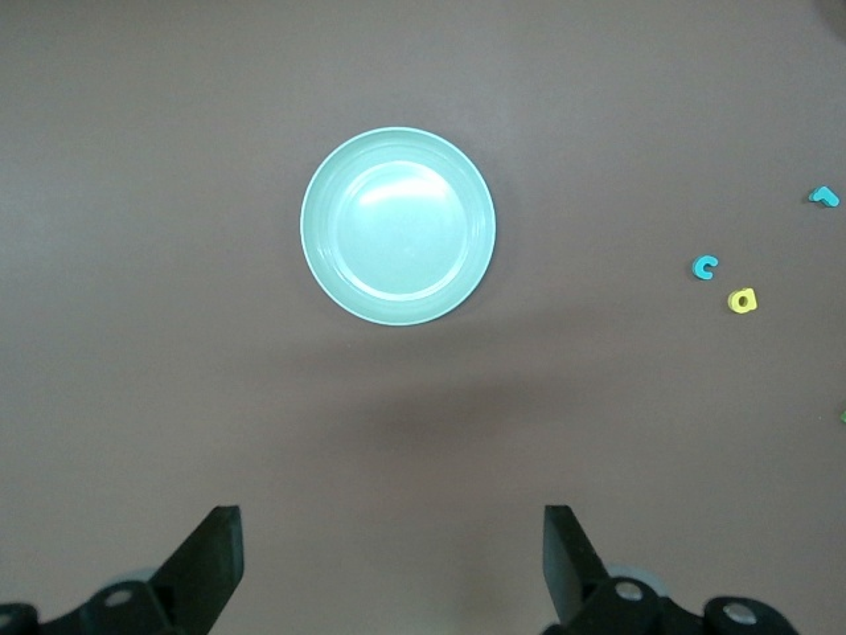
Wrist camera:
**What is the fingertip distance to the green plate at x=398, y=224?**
It measures 406 mm.

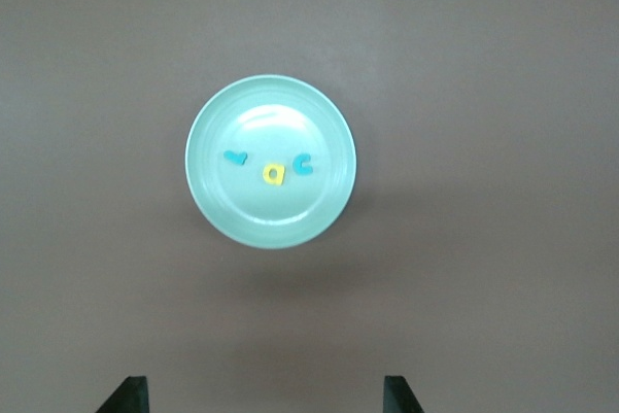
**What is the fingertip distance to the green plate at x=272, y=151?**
It measures 348 mm.

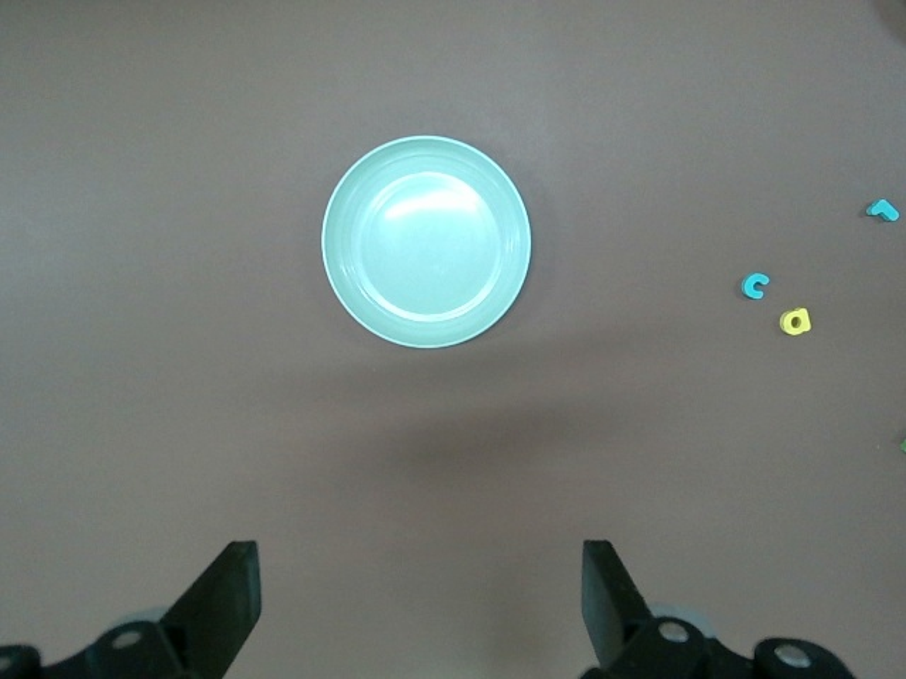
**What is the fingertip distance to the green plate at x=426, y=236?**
It measures 407 mm.

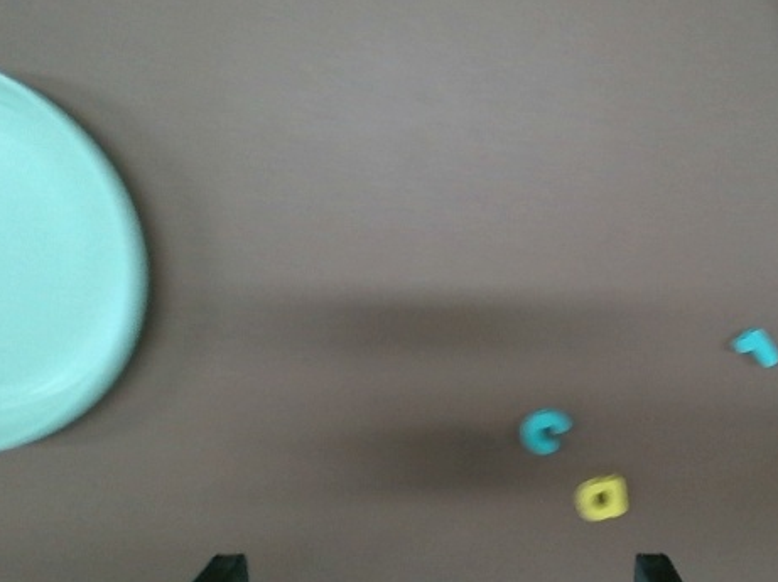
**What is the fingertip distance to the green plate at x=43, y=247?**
It measures 300 mm.

